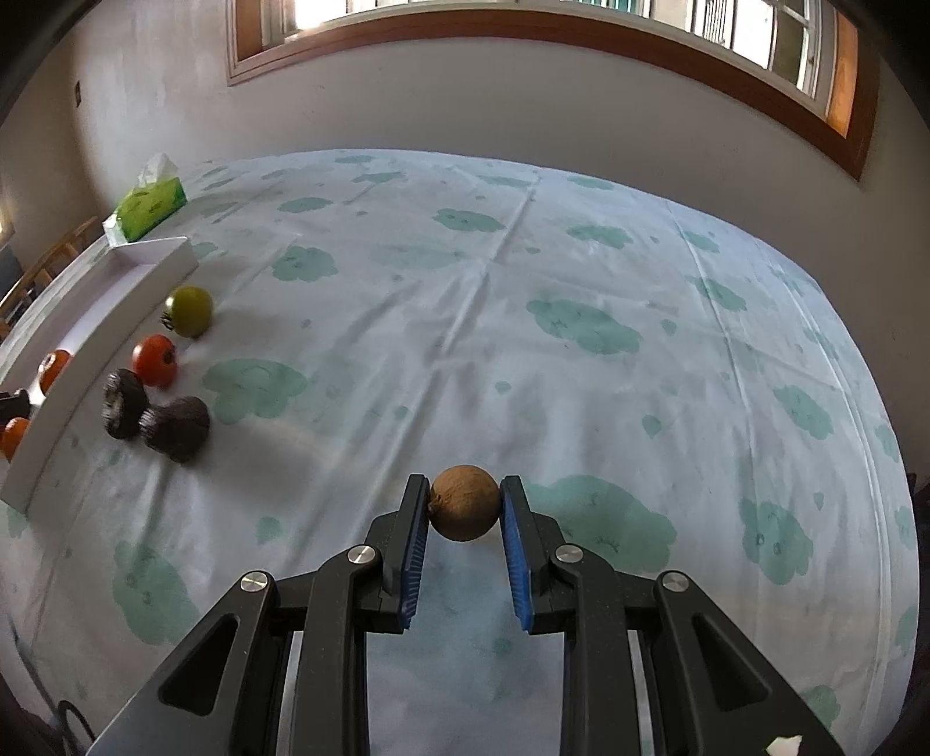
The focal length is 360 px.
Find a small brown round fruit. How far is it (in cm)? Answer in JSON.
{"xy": [463, 510], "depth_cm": 10.7}
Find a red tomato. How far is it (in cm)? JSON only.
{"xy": [163, 355], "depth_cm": 15.2}
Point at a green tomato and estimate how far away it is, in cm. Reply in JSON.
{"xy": [189, 308], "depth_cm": 17.3}
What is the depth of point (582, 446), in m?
0.151
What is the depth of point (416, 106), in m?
0.552
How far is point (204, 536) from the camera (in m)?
0.115
